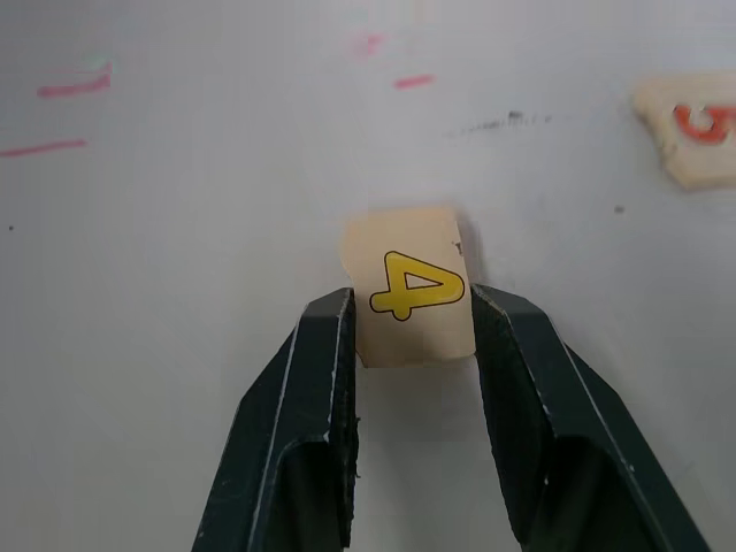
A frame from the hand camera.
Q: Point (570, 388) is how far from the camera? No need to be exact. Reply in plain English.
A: In camera coordinates, point (570, 388) has a depth of 6cm.
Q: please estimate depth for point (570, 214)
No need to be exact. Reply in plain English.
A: Measured from the camera, point (570, 214) is 12cm away.
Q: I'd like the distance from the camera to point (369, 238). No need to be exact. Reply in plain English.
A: The photo places point (369, 238) at a depth of 10cm.
